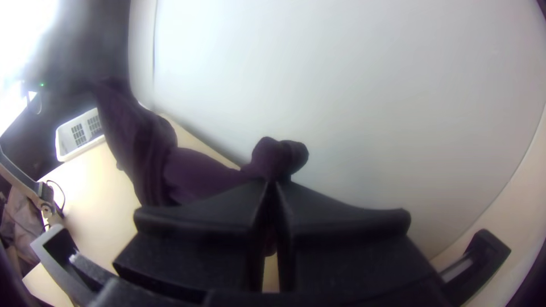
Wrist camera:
How do the point at [373, 68] and the point at [160, 28] compare, which is closer to the camera?
the point at [373, 68]
How far away from the viewer does the point at [135, 29] sit in cm?
about 105.7 centimetres
Say the depth of the point at [350, 28]. Answer in cm.
about 45.0 centimetres
